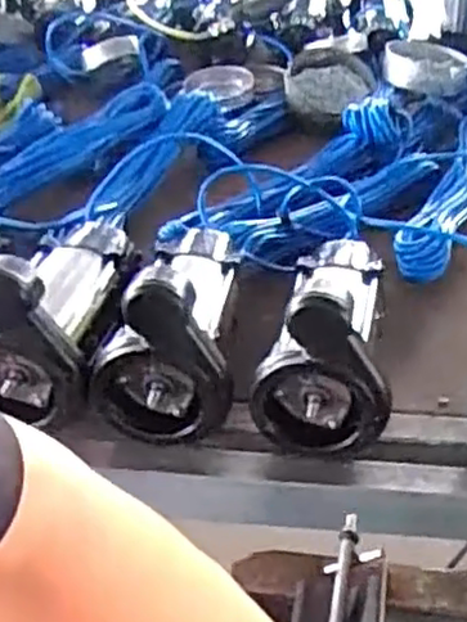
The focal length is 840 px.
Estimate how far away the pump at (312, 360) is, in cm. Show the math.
Opposite edges: (327, 241), (327, 456)
Physical size ≈ 20.6 cm
Size in pixels = 456 - 241 = 215 px
Depth = focal length · physical size / size in pixels = 840 · 20.6 / 215 = 80.5 cm
